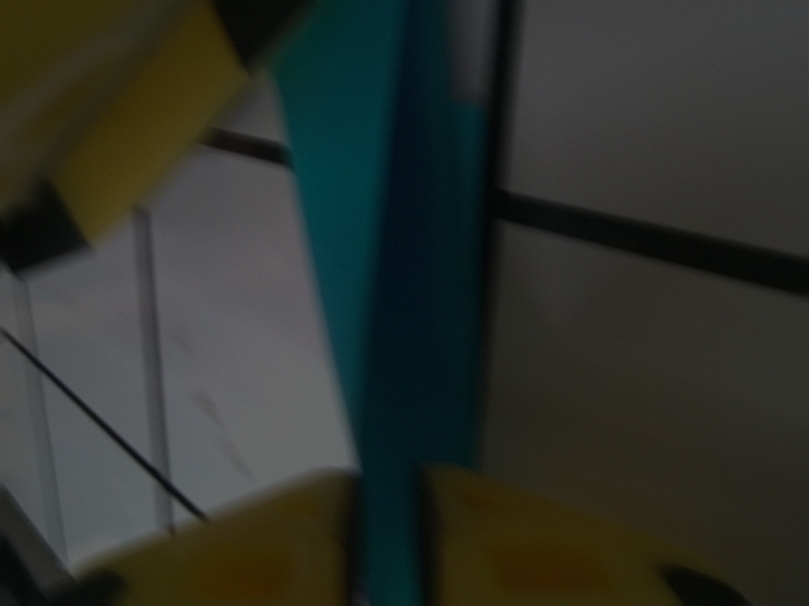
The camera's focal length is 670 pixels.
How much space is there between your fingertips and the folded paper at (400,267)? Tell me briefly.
Close to 3.3 cm.
